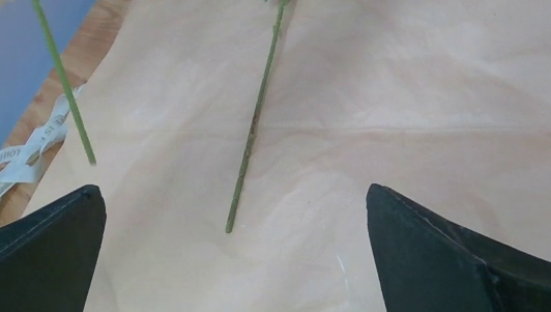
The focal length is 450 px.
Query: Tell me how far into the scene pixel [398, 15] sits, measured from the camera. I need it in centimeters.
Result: 40.4 centimeters.
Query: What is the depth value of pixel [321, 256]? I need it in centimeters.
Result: 34.5 centimeters.
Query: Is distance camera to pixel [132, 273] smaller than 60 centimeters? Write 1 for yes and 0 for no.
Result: 1
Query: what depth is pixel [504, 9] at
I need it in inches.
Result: 14.1 inches.
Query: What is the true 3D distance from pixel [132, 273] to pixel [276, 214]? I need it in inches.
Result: 6.4 inches.
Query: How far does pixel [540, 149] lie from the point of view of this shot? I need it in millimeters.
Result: 307 millimeters.
